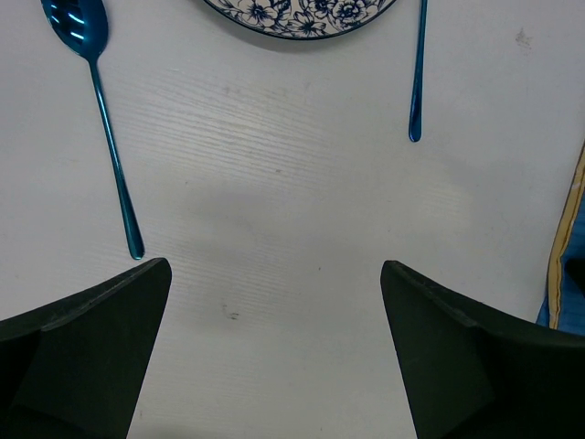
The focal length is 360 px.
Question: If the blue spoon at <78, 20> were pushed a little toward the left edge of the frame, would it get farther from the centre?
Answer: yes

Question: Pushed sideways the short way to the frame's border, which border does the blue spoon at <78, 20> hit, right or left?
Answer: left

